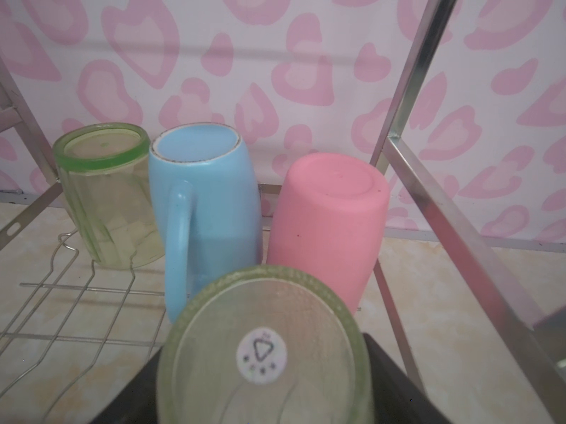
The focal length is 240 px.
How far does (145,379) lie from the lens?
6.7 cm

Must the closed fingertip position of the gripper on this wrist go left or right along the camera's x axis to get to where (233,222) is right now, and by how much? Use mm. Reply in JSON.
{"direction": "left", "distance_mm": 26}

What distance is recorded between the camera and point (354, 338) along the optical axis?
70 millimetres

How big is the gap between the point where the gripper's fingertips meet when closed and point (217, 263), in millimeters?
80

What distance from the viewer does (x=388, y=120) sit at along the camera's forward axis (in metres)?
0.20

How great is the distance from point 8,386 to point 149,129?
0.830ft

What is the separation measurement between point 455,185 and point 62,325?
18.49 inches

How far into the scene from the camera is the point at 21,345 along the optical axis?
189 mm

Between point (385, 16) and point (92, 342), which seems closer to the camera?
point (92, 342)

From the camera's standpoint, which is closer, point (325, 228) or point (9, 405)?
point (325, 228)

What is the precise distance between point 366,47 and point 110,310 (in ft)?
1.13

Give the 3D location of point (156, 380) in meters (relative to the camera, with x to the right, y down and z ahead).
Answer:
(-0.037, 0.046, 0.067)

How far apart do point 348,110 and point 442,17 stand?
0.12 m

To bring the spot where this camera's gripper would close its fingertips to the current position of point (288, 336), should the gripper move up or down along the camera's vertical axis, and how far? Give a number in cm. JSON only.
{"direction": "up", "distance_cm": 1.7}

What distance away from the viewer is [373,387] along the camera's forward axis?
0.08 m

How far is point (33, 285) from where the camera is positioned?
0.23m

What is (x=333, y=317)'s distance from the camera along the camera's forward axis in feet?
0.24

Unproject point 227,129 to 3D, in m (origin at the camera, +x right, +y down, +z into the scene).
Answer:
(-0.039, -0.054, 0.162)

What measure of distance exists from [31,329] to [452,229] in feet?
1.09

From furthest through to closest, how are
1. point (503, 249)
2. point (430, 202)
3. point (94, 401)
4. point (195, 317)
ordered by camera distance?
point (503, 249)
point (94, 401)
point (430, 202)
point (195, 317)

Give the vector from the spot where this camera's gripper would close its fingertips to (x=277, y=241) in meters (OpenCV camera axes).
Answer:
(0.002, -0.033, 0.063)

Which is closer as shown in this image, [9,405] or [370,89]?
[9,405]

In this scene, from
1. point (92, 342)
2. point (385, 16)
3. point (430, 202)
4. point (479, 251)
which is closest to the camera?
point (479, 251)

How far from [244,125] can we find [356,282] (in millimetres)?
213

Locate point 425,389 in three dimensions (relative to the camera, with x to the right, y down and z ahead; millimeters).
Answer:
(120, 142, 210)

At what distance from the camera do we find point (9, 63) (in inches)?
9.30

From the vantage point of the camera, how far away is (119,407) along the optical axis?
0.192 feet
